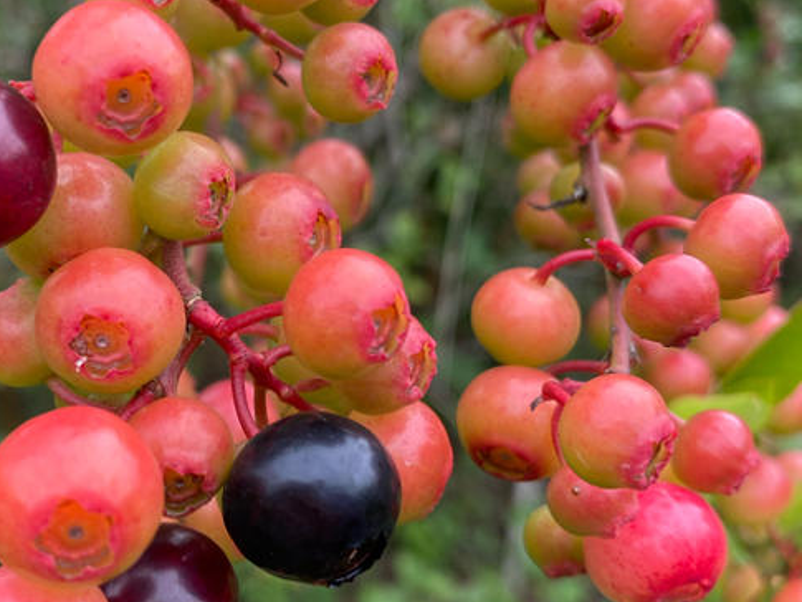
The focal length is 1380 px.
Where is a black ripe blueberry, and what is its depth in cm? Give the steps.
Location: (313, 498)
Edge pixels: (224, 513), (401, 485)
Apparent size = sqrt((401 - 224)^2 + (513 - 485)^2) = 179 px
True size ≈ 1.0 cm
Distance from the camera = focal length * true size / apparent size = 1380 * 1.0 / 179 = 7.7 cm
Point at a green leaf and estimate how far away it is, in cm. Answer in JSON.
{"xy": [726, 402], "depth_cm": 10.3}
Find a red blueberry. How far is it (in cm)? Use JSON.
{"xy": [71, 495], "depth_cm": 7.5}
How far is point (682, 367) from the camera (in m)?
0.113
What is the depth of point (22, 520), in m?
0.075
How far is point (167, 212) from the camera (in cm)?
8.6
